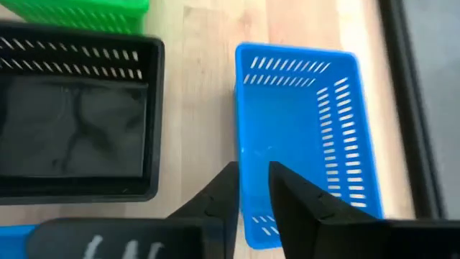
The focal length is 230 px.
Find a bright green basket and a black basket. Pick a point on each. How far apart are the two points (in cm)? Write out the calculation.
Bright green basket: pixel (106, 15), depth: about 16.4 cm
Black basket: pixel (44, 50), depth: about 16.1 cm
Gap across the image: about 4.9 cm
Depth gap = 16.4 - 16.1 = 0.3 cm
Straight-line distance = sqrt(gap across the image^2 + depth gap^2) = sqrt(4.9^2 + 0.3^2) = 4.9 cm
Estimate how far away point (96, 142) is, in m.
0.188
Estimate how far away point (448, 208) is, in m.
0.241
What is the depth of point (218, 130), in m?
0.218
